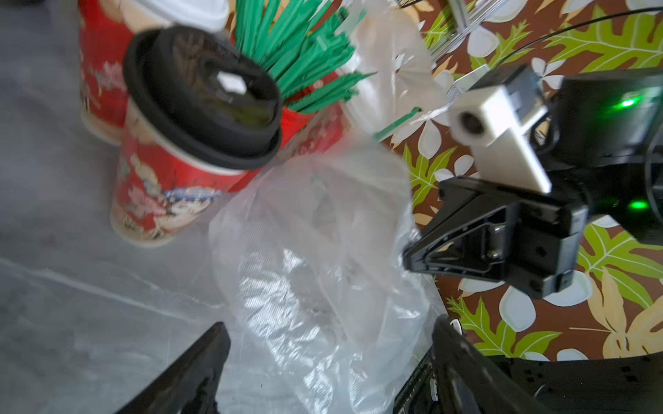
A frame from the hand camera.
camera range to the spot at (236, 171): 144mm
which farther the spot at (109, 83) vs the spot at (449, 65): The spot at (449, 65)
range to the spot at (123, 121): 218mm
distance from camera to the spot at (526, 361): 373mm
